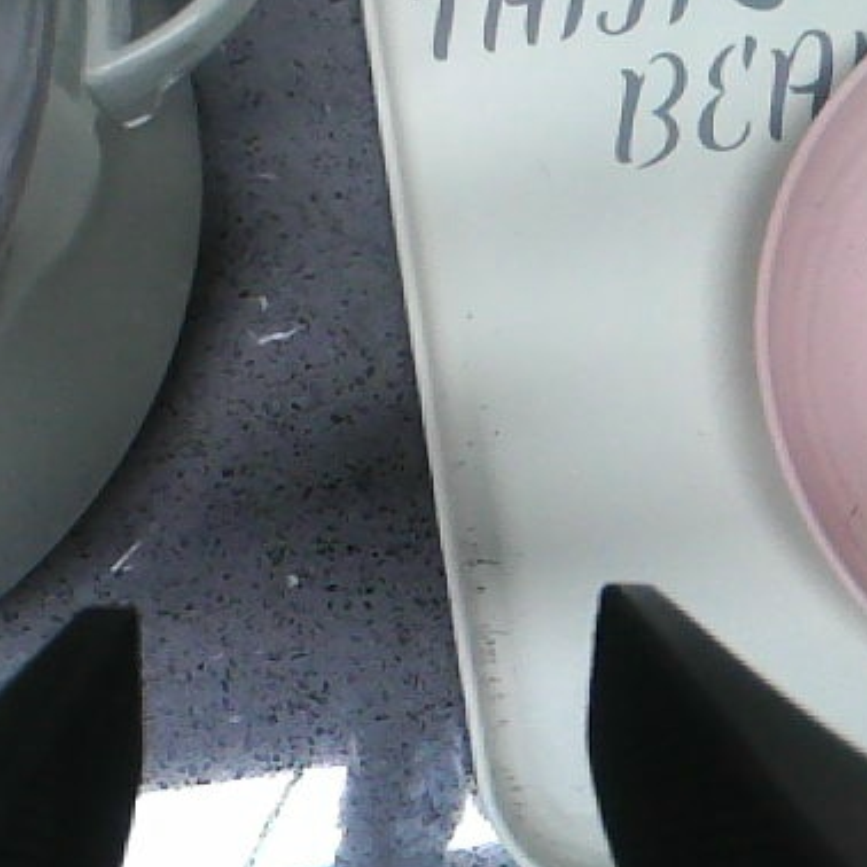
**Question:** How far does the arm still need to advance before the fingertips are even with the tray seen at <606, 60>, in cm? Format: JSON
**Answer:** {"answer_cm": 22.0}

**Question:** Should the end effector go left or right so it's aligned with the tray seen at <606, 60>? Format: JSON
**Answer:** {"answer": "right"}

